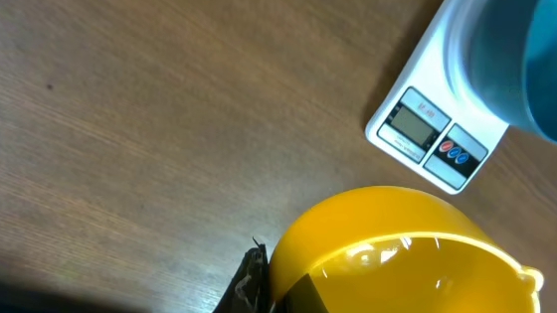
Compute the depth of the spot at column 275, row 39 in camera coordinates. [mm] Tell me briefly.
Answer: The spot at column 275, row 39 has a depth from the camera of 264mm.
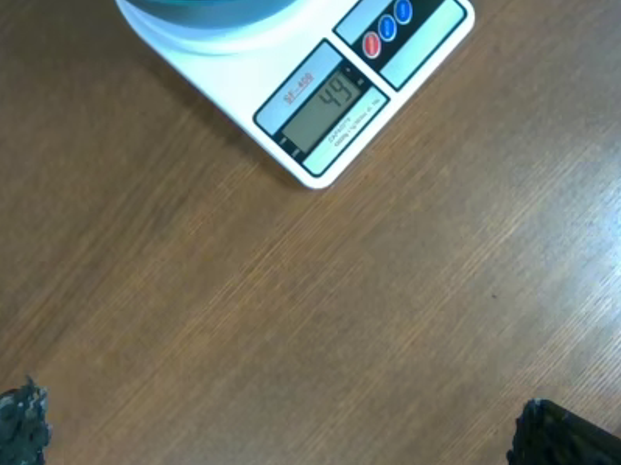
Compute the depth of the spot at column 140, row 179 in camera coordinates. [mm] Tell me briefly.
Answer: The spot at column 140, row 179 has a depth from the camera of 327mm.
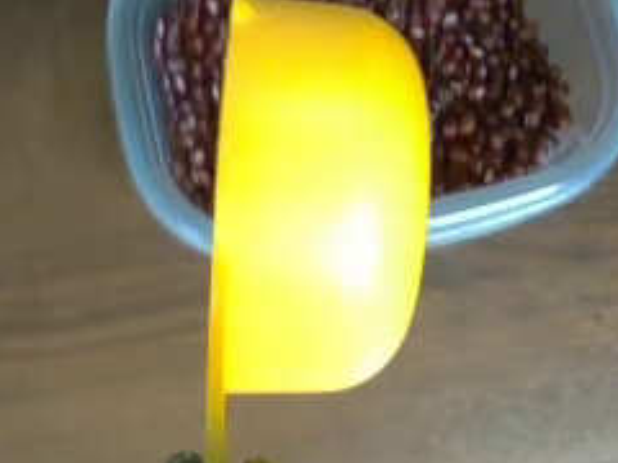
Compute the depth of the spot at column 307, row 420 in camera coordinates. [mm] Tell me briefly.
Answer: The spot at column 307, row 420 has a depth from the camera of 317mm.
